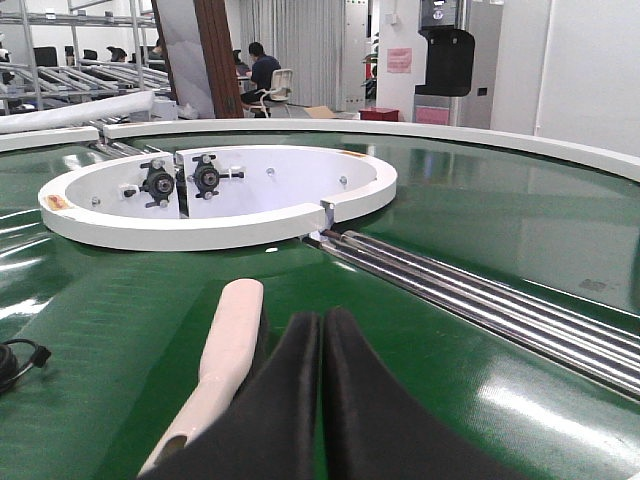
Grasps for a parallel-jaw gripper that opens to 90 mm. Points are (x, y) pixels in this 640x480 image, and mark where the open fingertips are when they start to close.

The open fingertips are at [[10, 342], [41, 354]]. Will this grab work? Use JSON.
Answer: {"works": false, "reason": "misses"}

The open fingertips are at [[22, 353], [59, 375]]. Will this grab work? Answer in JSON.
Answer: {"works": true}

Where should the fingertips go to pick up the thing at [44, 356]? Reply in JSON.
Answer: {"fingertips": [[23, 361], [47, 372]]}

